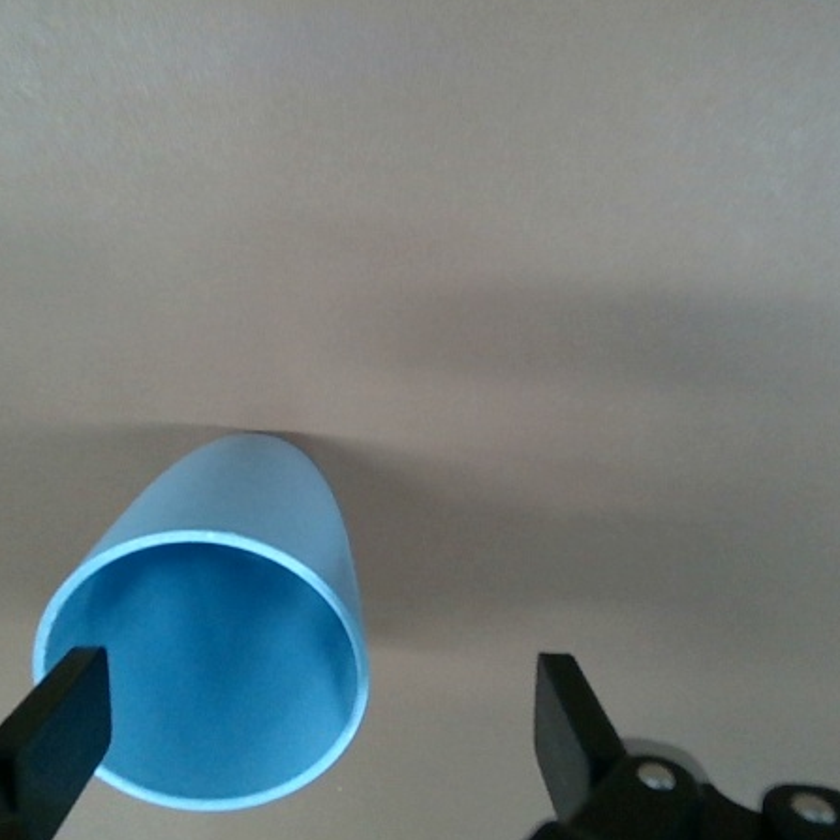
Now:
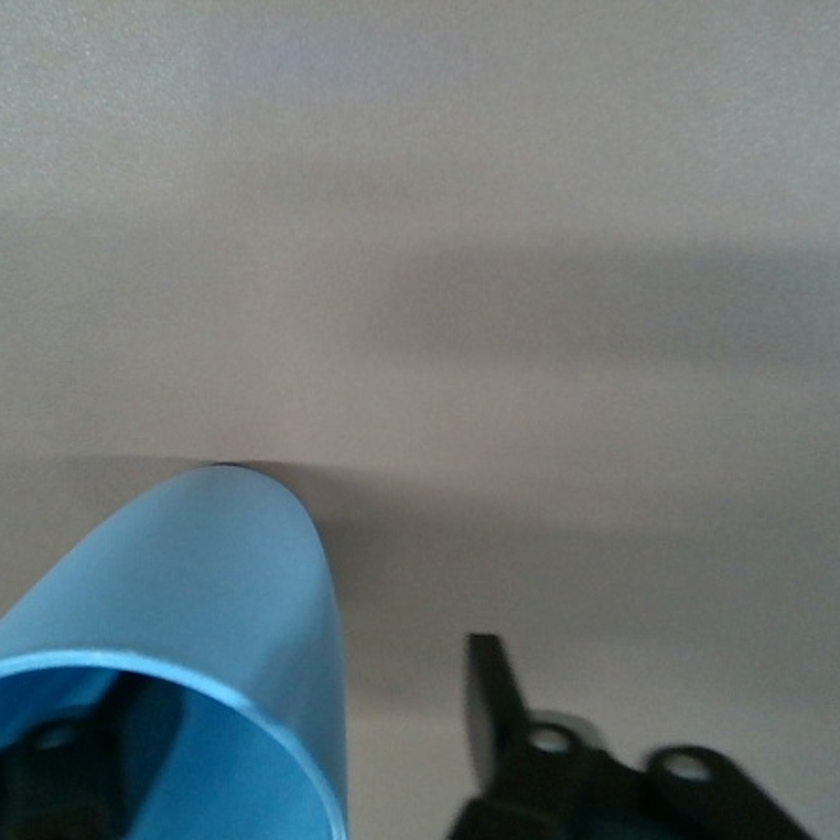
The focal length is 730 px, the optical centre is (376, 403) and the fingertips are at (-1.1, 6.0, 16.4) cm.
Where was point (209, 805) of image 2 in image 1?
[244, 688]
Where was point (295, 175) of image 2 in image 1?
[325, 207]
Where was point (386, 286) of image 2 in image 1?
[393, 299]
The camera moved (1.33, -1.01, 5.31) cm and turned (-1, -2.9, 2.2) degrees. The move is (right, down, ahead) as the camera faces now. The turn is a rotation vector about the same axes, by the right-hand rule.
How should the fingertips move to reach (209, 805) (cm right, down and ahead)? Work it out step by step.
Match in image 1: (244, 688)
Lens distortion: small
With the camera's turn undone = (244, 688) rotated by (1, 2.9, -2.2) degrees = (293, 675)
Disparity in y = 675 - 805 = -130 px
Pixels from centre = 675 - 403 = 272 px
Depth = (focal length * move down - pixels from centre * move ahead) / disparity = (730 * (-1.01) - 272 * 5.31) / (-130) = (-737.3 - 1444.32) / (-130) = -2181.62 / (-130) = 16.8 cm
Right of the camera ~ -3.9 cm
Down from the camera ~ 9.4 cm
From the fingertips = (right, down, depth) - fingertips = (-3.9, 9.4, 16.8) - (-1.1, 6.0, 16.4) = (-2.8, 3.4, 0.4) cm
Would closing now pinch that exact spot? no
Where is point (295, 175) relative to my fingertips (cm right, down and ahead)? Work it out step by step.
Match in image 1: (325, 207)
Lens distortion: small
With the camera's turn undone = (325, 207) rotated by (1, 2.9, -2.2) degrees = (354, 195)
Disparity in x = 354 - 295 = 59 px
Pixels from centre = 354 - 376 = -22 px
Depth = (focal length * move right - pixels from centre * move ahead) / disparity = (730 * 1.33 - (-22) * 5.31) / 59 = (970.9 - (-116.82)) / 59 = 1087.72 / 59 = 18.4 cm
Right of the camera = (x - centre x) * depth / focal length = (295 - 376) * 18.4 / 730 = -2.0 cm
Down from the camera = (y - centre y) * depth / focal length = (175 - 403) * 18.4 / 730 = -5.7 cm
From the fingertips = (right, down, depth) - fingertips = (-2.0, -5.7, 18.4) - (-1.1, 6.0, 16.4) = (-0.9, -11.7, 2.0) cm
Would closing now pinch that exact spot? no
